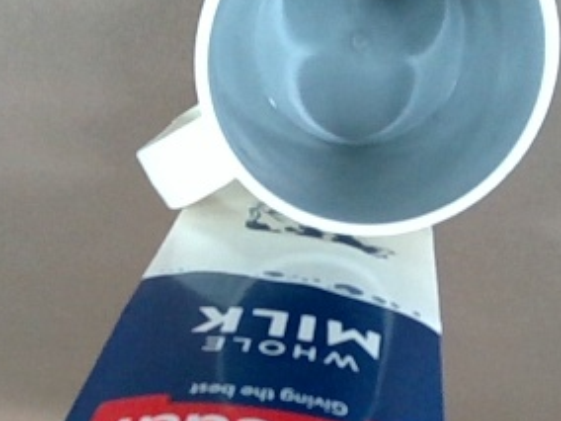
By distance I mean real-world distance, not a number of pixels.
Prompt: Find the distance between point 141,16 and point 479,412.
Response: It comes to 19.9 cm.

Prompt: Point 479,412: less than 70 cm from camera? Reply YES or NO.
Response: YES

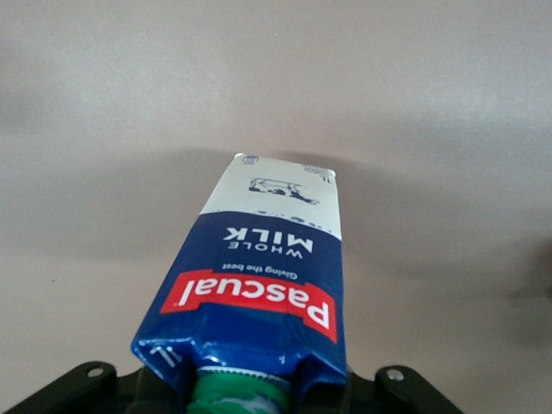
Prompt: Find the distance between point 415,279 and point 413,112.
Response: It comes to 17.4 cm.

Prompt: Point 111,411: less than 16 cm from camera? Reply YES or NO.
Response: YES

